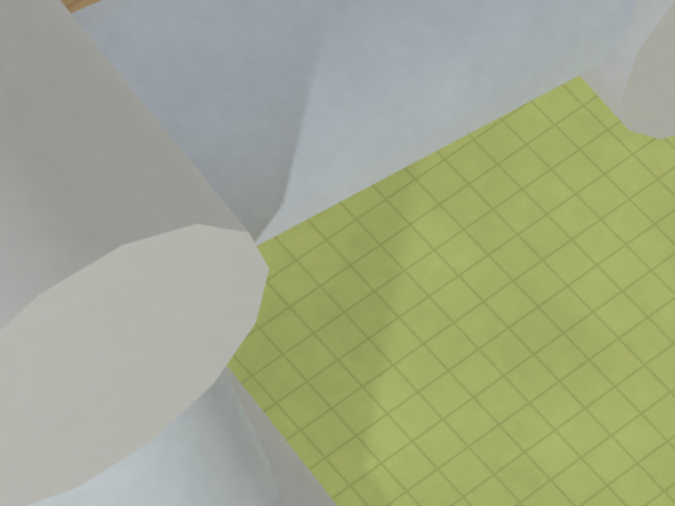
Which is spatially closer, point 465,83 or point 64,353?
point 64,353

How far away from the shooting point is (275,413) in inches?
49.20

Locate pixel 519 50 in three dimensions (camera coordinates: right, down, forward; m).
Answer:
(0.052, -0.058, 0.882)

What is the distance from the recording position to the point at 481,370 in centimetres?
125.9

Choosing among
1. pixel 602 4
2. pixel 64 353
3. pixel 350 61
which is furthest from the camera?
pixel 602 4

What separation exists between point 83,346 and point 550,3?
0.210 meters

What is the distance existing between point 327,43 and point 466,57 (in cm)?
5.4

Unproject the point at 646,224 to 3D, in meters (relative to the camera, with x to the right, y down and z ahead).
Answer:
(0.130, -0.012, 1.295)

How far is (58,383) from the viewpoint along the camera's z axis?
75.4cm

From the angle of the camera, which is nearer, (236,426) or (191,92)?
(191,92)

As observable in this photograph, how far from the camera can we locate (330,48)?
0.824 meters

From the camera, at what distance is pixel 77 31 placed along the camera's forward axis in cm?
78.4

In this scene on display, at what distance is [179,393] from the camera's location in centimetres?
79.8

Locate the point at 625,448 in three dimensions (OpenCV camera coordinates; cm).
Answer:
(11.6, 7.9, 124.0)

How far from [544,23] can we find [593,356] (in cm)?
39.4

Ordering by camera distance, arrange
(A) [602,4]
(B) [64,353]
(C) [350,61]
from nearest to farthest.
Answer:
1. (B) [64,353]
2. (C) [350,61]
3. (A) [602,4]

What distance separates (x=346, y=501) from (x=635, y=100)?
0.328m

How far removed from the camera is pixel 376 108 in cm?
83.6

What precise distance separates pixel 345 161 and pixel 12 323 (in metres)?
0.147

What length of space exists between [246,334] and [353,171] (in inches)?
2.68

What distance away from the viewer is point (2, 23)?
0.763m

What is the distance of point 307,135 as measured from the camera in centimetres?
81.7
